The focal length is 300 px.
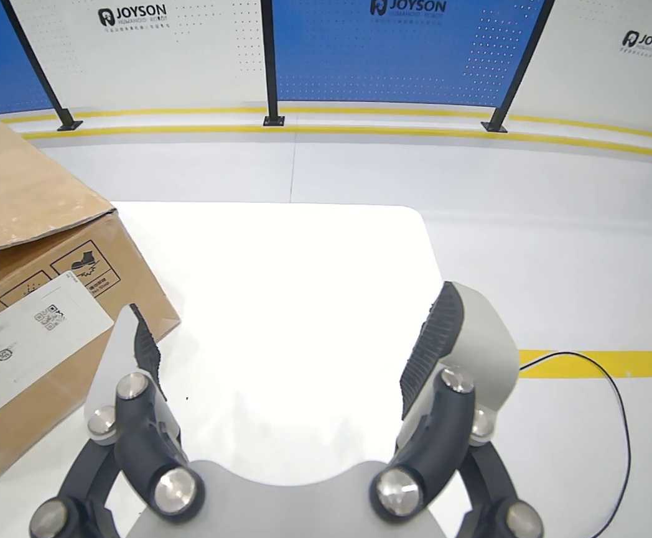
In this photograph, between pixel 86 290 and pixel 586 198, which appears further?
pixel 586 198

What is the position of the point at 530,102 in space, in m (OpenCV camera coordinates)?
(1.352, -1.084, 2.022)

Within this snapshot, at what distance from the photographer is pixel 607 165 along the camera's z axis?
6.203 feet

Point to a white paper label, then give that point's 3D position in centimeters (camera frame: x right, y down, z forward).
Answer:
(5, 344), at (-22.7, 5.4, 19.0)

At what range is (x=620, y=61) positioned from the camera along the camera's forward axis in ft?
5.885

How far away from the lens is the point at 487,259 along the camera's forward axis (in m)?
1.307

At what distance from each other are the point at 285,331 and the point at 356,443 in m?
0.132

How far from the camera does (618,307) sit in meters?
1.183

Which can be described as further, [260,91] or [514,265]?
[260,91]

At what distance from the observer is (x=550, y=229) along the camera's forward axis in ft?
4.804

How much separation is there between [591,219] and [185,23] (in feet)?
7.909

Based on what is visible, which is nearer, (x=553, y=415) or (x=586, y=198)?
(x=553, y=415)

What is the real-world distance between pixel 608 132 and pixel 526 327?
2025mm

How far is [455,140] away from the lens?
1949 millimetres

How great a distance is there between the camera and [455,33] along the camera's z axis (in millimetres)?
1718

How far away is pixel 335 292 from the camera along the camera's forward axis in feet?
1.246

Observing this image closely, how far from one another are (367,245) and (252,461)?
0.290m

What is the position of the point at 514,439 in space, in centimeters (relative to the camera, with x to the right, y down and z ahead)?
(51.8, 47.5, 84.2)
